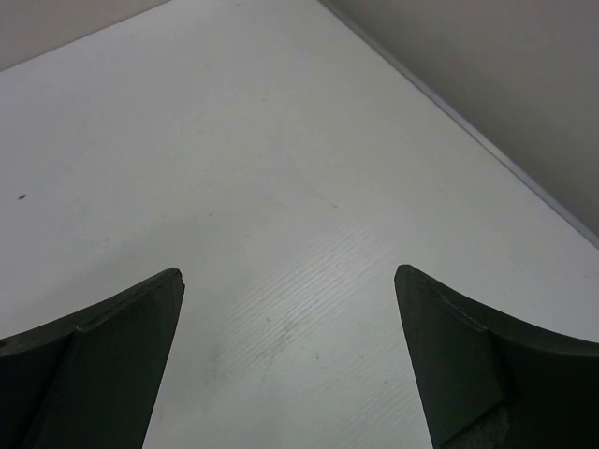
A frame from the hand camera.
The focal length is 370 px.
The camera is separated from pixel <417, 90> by 431 millimetres.
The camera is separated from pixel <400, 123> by 410 millimetres.
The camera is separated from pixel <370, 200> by 369 millimetres.
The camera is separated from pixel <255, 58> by 455 millimetres.
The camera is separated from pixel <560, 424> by 58 millimetres.
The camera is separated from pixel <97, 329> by 89 millimetres.
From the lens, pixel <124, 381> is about 101 millimetres away.
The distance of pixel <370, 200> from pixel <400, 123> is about 106 millimetres.
